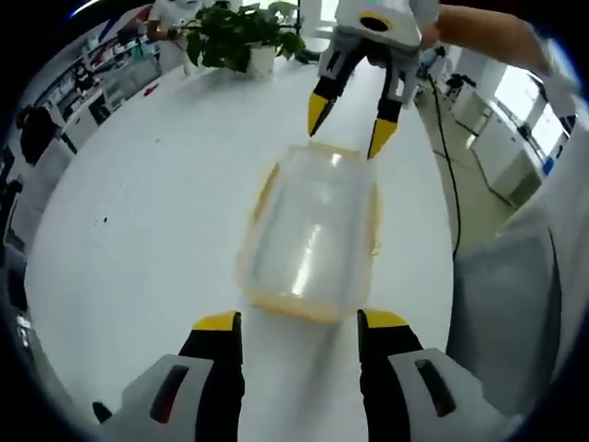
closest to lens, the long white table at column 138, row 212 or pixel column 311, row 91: the long white table at column 138, row 212
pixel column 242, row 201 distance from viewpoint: 26.0cm
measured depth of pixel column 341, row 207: 26.4cm
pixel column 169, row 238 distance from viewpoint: 22.6cm
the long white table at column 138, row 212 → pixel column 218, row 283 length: 19.5cm
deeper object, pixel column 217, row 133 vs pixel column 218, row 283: pixel column 217, row 133
